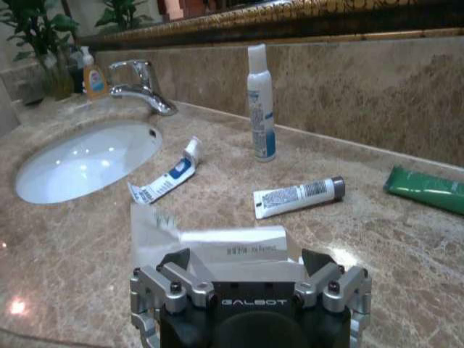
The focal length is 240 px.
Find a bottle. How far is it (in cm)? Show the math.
Pixel: (259, 83)
Opposite edges: (248, 104), (272, 102)
Size in pixels = √((272 − 248)² + (104 − 102)²) = 24 px
True size ≈ 3.6 cm
Distance from the camera = focal length × true size / size in pixels = 240 × 3.6 / 24 = 36.0 cm
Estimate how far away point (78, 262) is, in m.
0.31
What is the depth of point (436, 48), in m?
0.29
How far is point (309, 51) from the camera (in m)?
0.41
